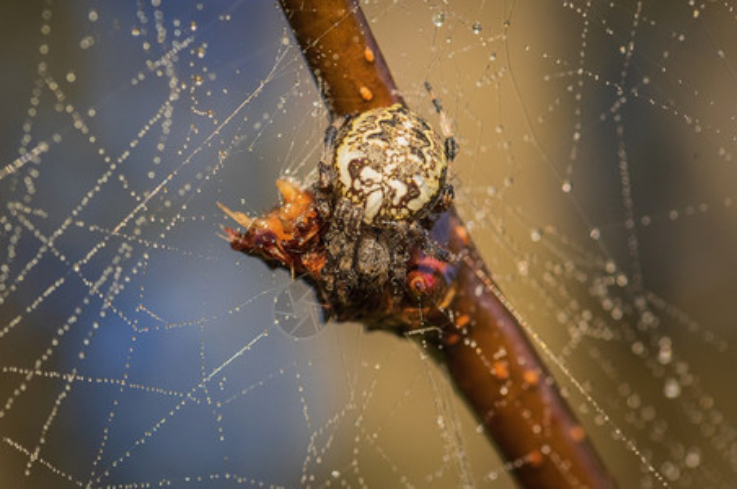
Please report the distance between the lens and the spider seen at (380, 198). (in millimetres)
About 62 mm.
